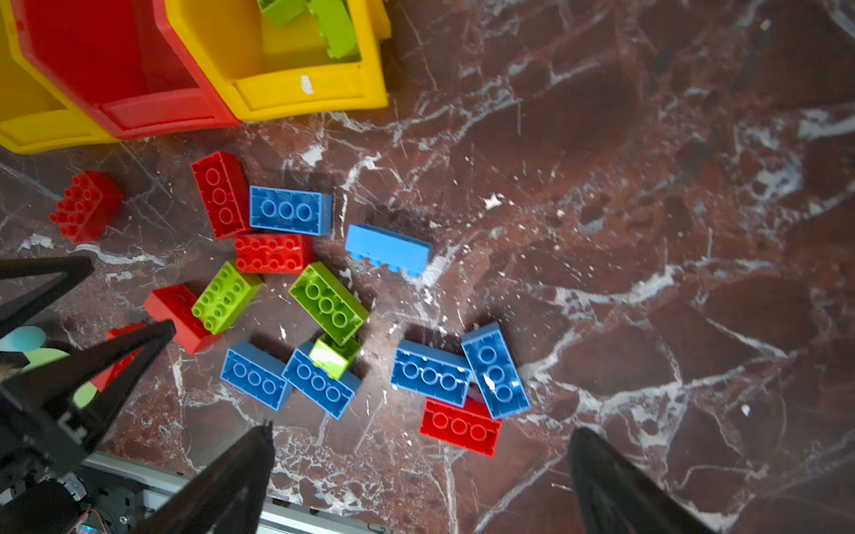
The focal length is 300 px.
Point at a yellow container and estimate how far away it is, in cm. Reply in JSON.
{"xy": [233, 39], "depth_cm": 21.8}
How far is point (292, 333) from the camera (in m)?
0.293
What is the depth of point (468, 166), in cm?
23.9
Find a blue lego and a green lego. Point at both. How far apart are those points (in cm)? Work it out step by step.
Blue lego: at (485, 347), depth: about 23.6 cm
Green lego: at (233, 288), depth: about 27.2 cm
Gap across the image: about 22.3 cm
Depth gap = 27.2 - 23.6 = 3.6 cm
Total distance = sqrt(gap across the image^2 + depth gap^2) = sqrt(22.3^2 + 3.6^2) = 22.6 cm
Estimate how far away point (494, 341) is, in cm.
24.2
